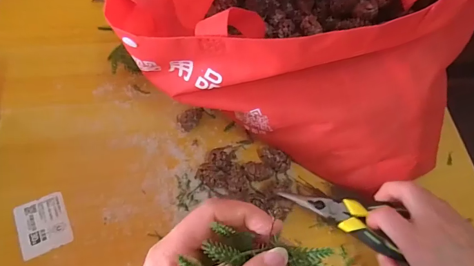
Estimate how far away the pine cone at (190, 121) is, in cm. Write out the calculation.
Edge pixels: (176, 118), (202, 118)
Actual size: about 3.1 cm
Size in the image = 202 - 176 = 26 px
Focal length: about 360 px
Distance = focal length * actual size / size in the image = 360 * 3.1 / 26 = 42.9 cm
